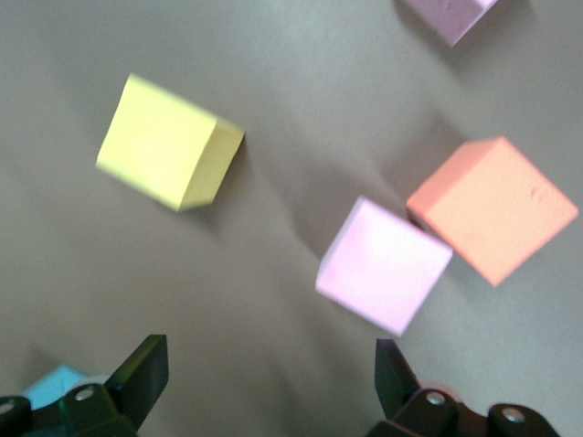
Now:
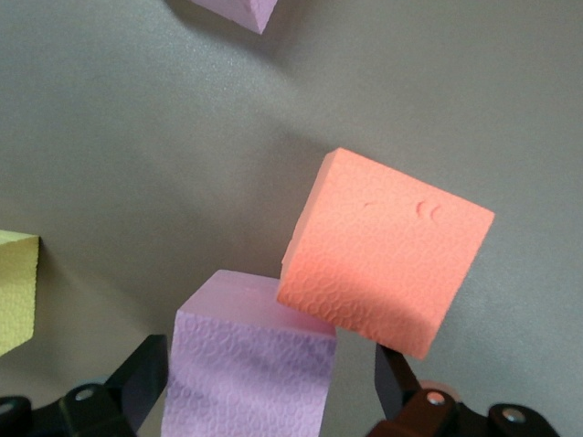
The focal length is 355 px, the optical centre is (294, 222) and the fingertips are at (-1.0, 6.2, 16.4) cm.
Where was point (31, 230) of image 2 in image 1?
[241, 124]
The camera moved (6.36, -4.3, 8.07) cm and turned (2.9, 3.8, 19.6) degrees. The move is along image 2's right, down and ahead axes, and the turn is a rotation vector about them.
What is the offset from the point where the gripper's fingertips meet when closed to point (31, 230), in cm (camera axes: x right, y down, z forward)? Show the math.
In image 1: (241, 124)
Lens distortion: small
Without the rotation = (241, 124) rotated by (-2.9, -3.8, -19.6) degrees = (191, 169)
Parallax in x = 191 - 31 = 160 px
Pixels from centre = 191 - 294 = -103 px
Depth = (focal length * move right - pixels from centre * move ahead) / parallax = (355 * 6.36 - (-103) * 8.07) / 160 = (2257.8 - (-831.21)) / 160 = 3089.01 / 160 = 19.3 cm
Right of the camera ~ -14.5 cm
Down from the camera ~ 0.5 cm
From the fingertips = (right, down, depth) - fingertips = (-14.5, 0.5, 19.3) - (-1.0, 6.2, 16.4) = (-13.5, -5.7, 2.9) cm
Between the fingers? no
